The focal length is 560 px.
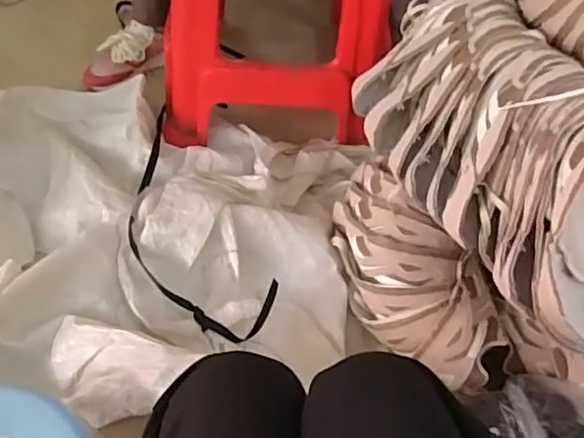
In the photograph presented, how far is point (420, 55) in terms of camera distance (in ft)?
2.476

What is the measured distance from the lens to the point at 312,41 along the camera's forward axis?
1270mm

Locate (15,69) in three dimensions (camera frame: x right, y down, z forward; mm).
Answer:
(-558, -302, 1104)

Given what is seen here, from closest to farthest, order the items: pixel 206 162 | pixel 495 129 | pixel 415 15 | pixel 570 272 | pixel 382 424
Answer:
pixel 382 424, pixel 570 272, pixel 495 129, pixel 415 15, pixel 206 162

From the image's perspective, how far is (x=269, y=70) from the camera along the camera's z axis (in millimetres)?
956

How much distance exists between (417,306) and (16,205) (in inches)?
24.70

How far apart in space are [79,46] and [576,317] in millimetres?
1051

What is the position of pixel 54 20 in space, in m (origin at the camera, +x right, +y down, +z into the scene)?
(-0.515, -0.430, 1.198)

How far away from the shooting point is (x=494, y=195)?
24.98 inches

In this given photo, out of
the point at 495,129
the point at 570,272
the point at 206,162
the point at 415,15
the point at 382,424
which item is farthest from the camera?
the point at 206,162

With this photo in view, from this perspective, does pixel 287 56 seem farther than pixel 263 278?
Yes

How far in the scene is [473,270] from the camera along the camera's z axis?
30.00 inches

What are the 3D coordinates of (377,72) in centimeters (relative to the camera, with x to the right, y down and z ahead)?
(11.1, -19.3, 76.8)

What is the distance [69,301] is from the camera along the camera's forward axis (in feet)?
2.461

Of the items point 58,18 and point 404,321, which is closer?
point 404,321

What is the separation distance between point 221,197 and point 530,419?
1.642 ft

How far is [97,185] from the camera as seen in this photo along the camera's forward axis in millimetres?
870

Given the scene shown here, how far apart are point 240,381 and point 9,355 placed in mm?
463

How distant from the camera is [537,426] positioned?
65.2cm

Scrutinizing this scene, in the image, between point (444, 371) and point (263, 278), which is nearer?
point (444, 371)

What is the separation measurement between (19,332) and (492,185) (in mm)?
613

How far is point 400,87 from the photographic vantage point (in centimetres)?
74.3

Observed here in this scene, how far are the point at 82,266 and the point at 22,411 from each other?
267 mm
